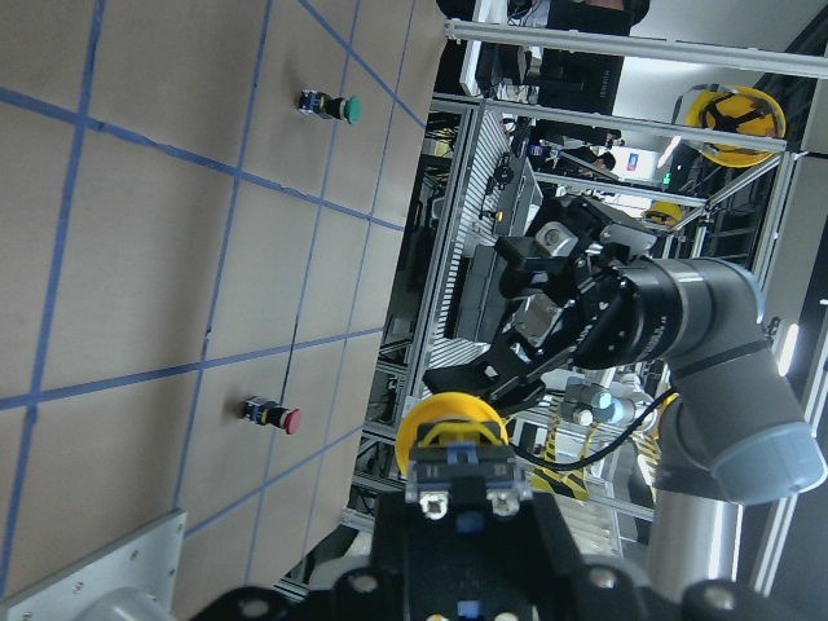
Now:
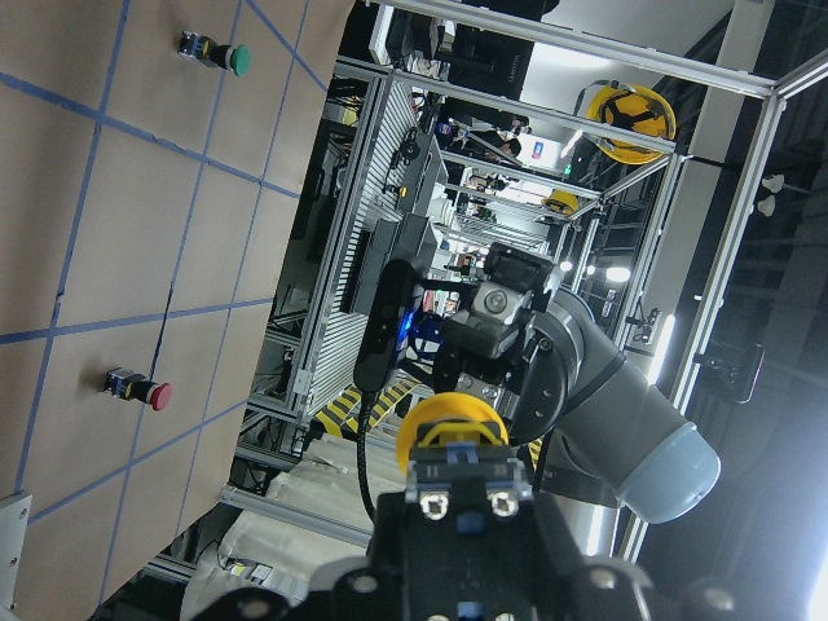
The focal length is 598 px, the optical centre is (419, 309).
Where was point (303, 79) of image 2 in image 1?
[403, 119]
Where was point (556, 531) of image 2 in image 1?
on the gripper
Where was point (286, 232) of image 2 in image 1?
[393, 263]
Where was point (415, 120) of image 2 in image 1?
[508, 145]
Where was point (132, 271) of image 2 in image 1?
[264, 307]
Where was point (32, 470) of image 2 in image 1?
[188, 490]
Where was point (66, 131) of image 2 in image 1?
[212, 188]
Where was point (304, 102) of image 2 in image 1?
[405, 141]
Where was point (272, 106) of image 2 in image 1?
[377, 147]
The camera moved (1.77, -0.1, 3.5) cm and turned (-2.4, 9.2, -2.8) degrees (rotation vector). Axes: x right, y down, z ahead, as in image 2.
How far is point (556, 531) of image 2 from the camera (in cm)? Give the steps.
In image 1: it moves with the camera, so can't triangulate
Depth: about 13.4 cm
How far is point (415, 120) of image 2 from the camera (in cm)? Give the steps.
In image 1: (508, 145)
Lens distortion: small
Corrected for the turn = (508, 145) rotated by (2.4, -9.2, 2.8) degrees = (420, 122)
Parallax in x = 420 - 415 = 5 px, too small to triangulate
Depth: about 224.3 cm
